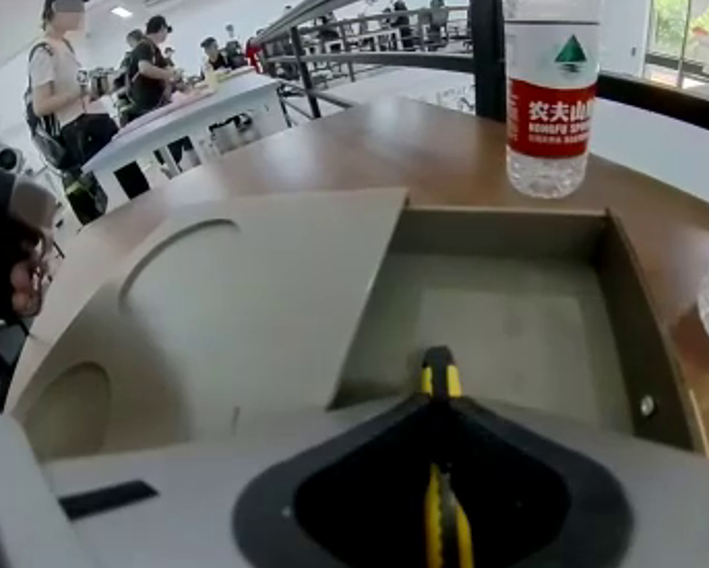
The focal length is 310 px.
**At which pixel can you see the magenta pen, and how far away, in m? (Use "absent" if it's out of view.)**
absent

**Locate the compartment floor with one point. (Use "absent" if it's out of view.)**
<505, 321>

